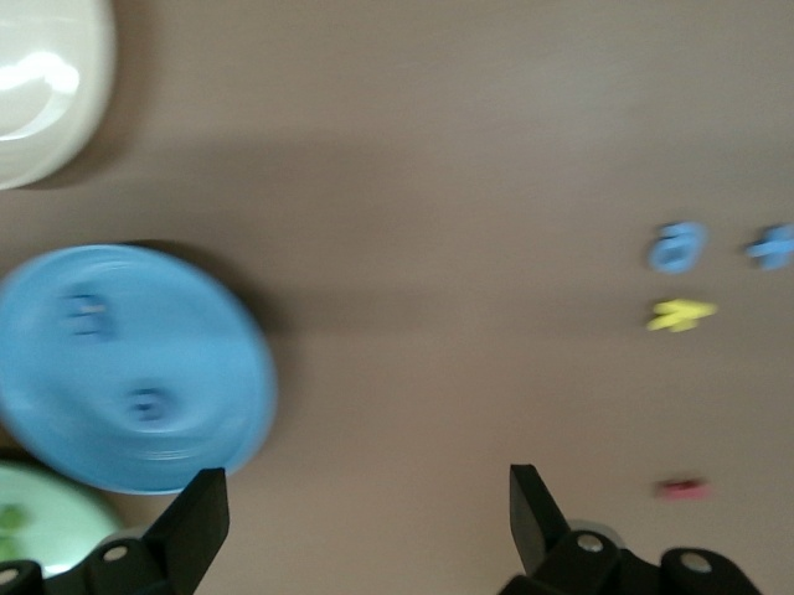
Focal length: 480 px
Question: Please indicate whether the blue plus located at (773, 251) is to the left or right of the robot's gripper in the image.
Answer: right

Question: The blue plus is where the blue plate located at (139, 372) has to end up. Which way does it move, left or right?
Answer: right

Question: Say the robot moves its gripper 9 cm forward in the direction it's pointing. Would the fingertips end up past where they'd be level with the blue plate located at (139, 372)? Answer yes or no.
Answer: no

Question: Please state whether the blue plus is down or up from the blue plate located at (139, 372) in the image frame.
Answer: up

